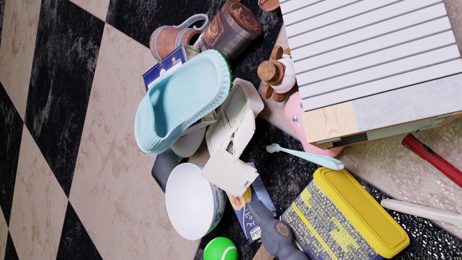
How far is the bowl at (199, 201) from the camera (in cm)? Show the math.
Endpoints: (193, 163), (193, 240)
Actual size ≈ 15.0 cm
Size in the image = 240 - 163 = 77 px
Focal length ≈ 330 px
Distance = focal length · actual size / size in the image = 330 · 15.0 / 77 = 64.3 cm
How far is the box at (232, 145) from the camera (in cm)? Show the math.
Endpoints: (242, 78), (228, 194)
Actual size ≈ 19.8 cm
Size in the image = √((242 - 228)² + (194 - 78)²) = 117 px
Distance = focal length · actual size / size in the image = 330 · 19.8 / 117 = 55.8 cm
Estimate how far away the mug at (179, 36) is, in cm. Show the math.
Endpoints: (150, 49), (209, 18)
Actual size ≈ 14.1 cm
Size in the image = √((209 - 150)² + (49 - 18)²) = 67 px
Distance = focal length · actual size / size in the image = 330 · 14.1 / 67 = 69.4 cm
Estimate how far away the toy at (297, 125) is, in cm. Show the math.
Endpoints: (288, 98), (335, 157)
Actual size ≈ 11.1 cm
Size in the image = √((335 - 288)² + (157 - 98)²) = 75 px
Distance = focal length · actual size / size in the image = 330 · 11.1 / 75 = 48.8 cm
